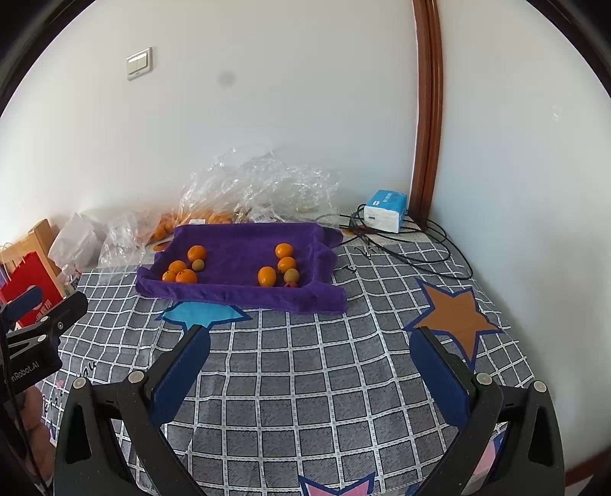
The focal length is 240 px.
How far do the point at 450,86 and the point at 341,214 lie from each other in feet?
1.602

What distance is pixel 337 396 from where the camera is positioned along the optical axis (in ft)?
0.806

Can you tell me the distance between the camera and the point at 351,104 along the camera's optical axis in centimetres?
51.8

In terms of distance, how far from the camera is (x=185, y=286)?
359 mm

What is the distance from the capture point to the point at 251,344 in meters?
0.311

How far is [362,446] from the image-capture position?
0.639ft

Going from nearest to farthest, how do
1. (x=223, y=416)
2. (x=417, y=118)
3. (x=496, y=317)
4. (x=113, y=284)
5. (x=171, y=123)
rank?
(x=223, y=416), (x=496, y=317), (x=113, y=284), (x=171, y=123), (x=417, y=118)

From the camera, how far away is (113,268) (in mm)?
422

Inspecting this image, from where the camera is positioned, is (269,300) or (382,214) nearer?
(269,300)

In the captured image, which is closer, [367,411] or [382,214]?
[367,411]

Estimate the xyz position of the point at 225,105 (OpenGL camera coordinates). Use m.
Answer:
(-0.216, 0.398, -0.483)

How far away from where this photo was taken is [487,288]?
1.381 ft

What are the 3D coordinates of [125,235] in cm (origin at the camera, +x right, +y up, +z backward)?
(-47.2, 6.2, -46.5)

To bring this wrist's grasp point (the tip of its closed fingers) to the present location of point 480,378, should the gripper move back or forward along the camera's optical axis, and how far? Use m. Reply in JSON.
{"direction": "back", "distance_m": 0.070}

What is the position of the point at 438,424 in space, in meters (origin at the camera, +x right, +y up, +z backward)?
(0.154, -0.196, -0.198)

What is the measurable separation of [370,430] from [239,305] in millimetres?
272

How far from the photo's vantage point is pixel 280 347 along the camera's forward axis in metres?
0.306

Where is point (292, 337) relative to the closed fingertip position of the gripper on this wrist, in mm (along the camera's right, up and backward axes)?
(-26, -74, -190)

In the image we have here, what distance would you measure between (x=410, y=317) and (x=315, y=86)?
0.571 metres

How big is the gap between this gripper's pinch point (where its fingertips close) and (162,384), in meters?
0.086

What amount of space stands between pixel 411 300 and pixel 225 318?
304mm

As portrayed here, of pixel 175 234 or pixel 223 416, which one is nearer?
pixel 223 416

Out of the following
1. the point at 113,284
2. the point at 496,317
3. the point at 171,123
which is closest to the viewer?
the point at 496,317

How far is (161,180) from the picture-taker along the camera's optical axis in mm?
565

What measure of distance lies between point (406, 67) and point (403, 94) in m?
0.091

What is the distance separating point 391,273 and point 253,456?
0.370 meters

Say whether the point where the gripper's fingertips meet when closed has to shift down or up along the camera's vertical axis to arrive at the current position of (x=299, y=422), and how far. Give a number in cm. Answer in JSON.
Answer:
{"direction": "down", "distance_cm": 14.9}
